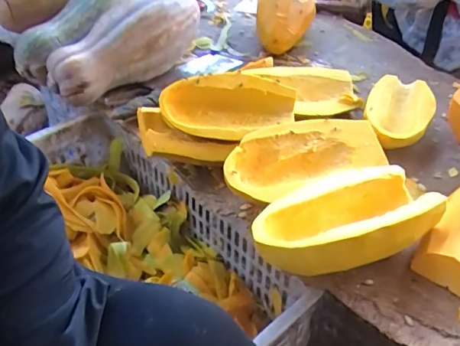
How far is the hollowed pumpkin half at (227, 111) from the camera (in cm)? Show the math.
Edges: (158, 105), (294, 105)
Physical span: about 19.5 cm
Span in the image = 294 - 158 = 136 px
Focal length: about 470 px
Distance from the camera = focal length * physical span / span in the image = 470 * 19.5 / 136 = 67.4 cm
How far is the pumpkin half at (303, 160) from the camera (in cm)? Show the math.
Edges: (225, 180), (374, 130)
Physical span: about 21.5 cm
Span in the image = sqrt((374 - 225)^2 + (180 - 130)^2) = 157 px
Distance from the camera = focal length * physical span / span in the image = 470 * 21.5 / 157 = 64.4 cm
